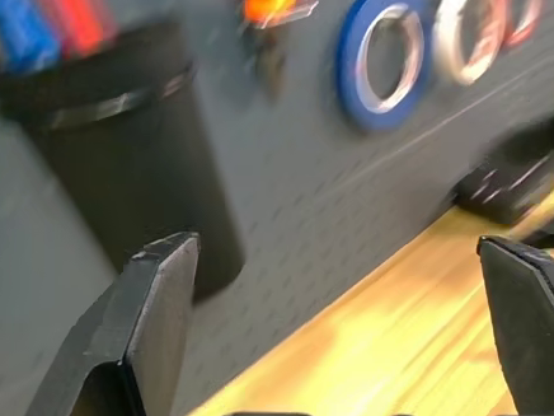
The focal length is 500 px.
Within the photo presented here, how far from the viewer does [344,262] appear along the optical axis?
1.604 feet

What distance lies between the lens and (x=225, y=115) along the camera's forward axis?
343mm

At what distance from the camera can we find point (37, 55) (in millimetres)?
219

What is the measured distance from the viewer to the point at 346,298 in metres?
0.501

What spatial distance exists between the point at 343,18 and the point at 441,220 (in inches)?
11.54

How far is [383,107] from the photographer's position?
43.0 centimetres

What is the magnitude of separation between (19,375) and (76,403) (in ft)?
0.901

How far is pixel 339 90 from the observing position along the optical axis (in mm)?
398

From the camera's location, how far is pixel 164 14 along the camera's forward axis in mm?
295

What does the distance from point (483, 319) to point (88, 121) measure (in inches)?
15.55

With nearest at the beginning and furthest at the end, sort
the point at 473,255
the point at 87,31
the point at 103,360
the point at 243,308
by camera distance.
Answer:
the point at 103,360 < the point at 87,31 < the point at 243,308 < the point at 473,255

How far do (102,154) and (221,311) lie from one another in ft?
0.765

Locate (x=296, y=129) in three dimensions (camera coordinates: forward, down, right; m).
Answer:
(0.390, -0.061, 0.016)

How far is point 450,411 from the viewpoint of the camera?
0.380 metres

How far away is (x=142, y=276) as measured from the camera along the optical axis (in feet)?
0.331

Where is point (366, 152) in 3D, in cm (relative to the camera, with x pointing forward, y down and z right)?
(45.4, -5.1, 8.1)

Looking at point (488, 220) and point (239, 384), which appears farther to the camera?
point (488, 220)

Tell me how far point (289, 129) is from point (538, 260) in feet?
0.977

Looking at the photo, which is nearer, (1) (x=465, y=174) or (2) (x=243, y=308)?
(2) (x=243, y=308)

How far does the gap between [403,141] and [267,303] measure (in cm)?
20.5

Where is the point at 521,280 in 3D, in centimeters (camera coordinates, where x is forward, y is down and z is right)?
(9.9, 1.5, 5.0)

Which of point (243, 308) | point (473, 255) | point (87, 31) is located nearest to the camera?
point (87, 31)

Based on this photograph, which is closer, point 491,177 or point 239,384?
point 239,384
